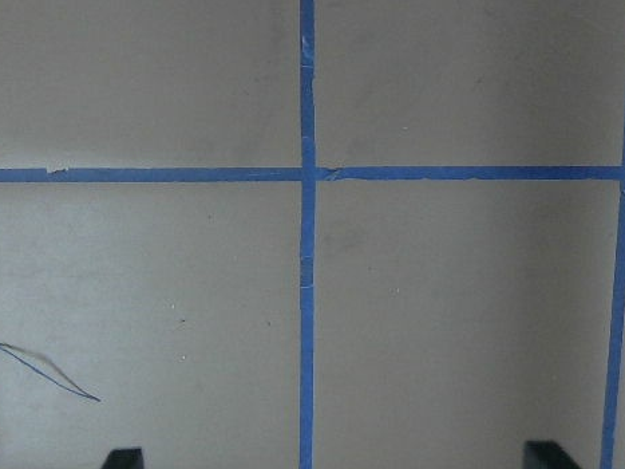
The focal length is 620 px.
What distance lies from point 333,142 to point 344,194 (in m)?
0.039

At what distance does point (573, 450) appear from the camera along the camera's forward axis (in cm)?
50.3

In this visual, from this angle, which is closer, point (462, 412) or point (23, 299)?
point (23, 299)

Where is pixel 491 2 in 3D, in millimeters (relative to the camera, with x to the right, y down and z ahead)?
(129, -167, 454)

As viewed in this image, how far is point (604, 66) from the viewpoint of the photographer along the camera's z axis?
0.465 meters

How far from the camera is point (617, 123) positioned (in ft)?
1.547

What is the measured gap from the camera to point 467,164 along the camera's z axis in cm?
46.8

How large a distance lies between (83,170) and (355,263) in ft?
0.697

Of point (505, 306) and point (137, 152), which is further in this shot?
point (505, 306)

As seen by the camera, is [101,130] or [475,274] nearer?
[101,130]

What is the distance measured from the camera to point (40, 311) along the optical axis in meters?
0.461

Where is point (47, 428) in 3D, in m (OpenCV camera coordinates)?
(-0.205, 0.150, 0.473)

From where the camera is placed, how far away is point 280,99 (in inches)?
17.82

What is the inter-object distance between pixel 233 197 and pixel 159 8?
0.472 feet

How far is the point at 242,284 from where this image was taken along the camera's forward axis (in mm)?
469

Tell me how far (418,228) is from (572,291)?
0.129 meters

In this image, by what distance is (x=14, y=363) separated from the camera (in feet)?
1.524

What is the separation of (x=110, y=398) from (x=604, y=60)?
44.7 centimetres

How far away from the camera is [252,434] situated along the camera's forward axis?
485mm

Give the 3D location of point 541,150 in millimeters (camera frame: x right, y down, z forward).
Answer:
(169, -62, 470)

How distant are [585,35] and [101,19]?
1.147 ft
